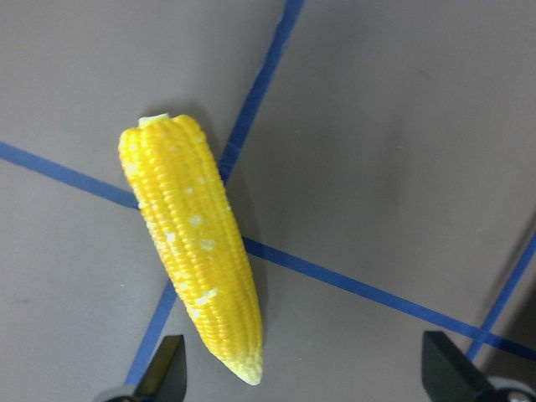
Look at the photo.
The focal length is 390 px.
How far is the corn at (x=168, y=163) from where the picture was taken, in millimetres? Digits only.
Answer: 199
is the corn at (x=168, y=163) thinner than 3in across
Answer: yep
